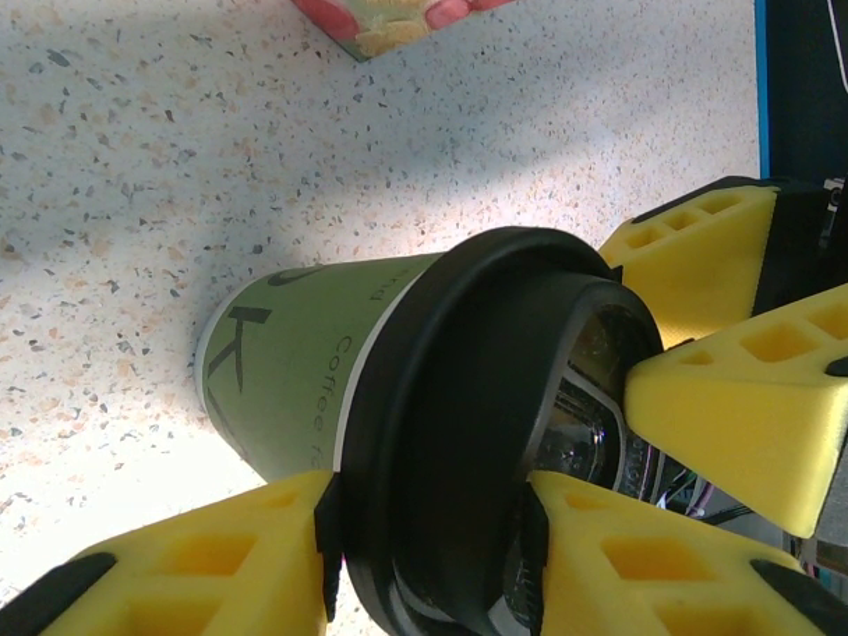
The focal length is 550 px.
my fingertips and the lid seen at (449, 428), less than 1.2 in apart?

Yes

